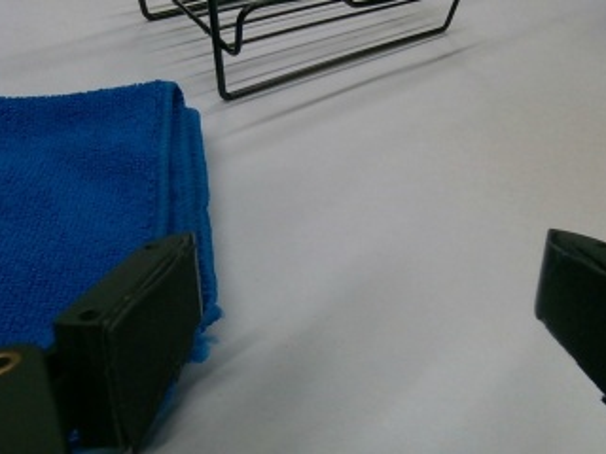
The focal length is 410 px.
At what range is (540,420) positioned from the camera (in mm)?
141

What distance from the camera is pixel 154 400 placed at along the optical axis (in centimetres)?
7.4

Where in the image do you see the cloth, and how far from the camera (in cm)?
(36,218), 16.6 cm

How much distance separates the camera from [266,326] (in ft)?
0.51

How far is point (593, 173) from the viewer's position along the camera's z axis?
22.6 cm

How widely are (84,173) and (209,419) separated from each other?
116 millimetres

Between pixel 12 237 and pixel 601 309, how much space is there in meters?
0.19

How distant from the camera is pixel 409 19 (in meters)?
0.33

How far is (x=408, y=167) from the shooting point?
0.713 ft

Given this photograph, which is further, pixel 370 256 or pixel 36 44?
pixel 36 44

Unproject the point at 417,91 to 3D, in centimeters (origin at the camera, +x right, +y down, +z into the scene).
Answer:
(7.5, -8.8, 26.3)

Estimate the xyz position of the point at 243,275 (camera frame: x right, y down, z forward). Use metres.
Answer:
(-0.024, 0.020, 0.170)

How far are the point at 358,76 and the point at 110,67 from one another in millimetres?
153

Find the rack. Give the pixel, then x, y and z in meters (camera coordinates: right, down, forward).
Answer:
(302, 36), at (0.000, -0.136, 0.293)

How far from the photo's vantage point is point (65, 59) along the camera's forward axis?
251 millimetres

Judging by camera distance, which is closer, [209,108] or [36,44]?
[209,108]

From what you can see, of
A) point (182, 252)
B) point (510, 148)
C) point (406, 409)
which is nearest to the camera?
point (182, 252)

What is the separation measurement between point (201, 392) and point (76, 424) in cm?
8.0

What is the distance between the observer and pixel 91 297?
0.227 ft
